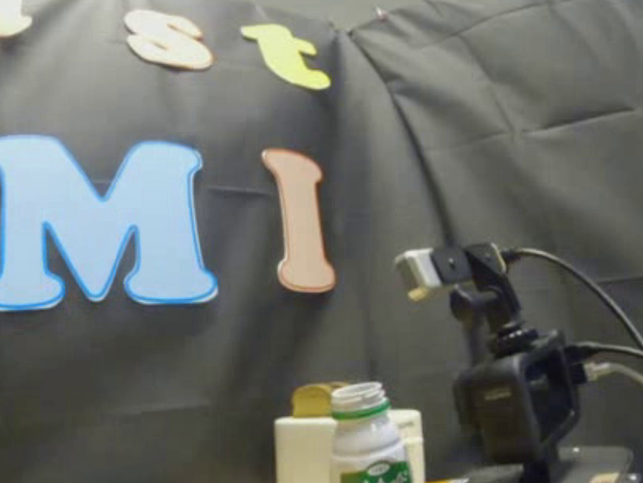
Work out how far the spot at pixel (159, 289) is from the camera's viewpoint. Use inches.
29 inches.

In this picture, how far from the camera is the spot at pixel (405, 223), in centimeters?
109 centimeters.

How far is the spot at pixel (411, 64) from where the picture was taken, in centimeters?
129 centimeters.

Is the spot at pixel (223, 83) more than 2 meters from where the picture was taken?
No.

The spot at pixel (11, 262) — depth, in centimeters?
63 centimeters.

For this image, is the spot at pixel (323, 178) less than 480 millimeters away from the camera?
No.

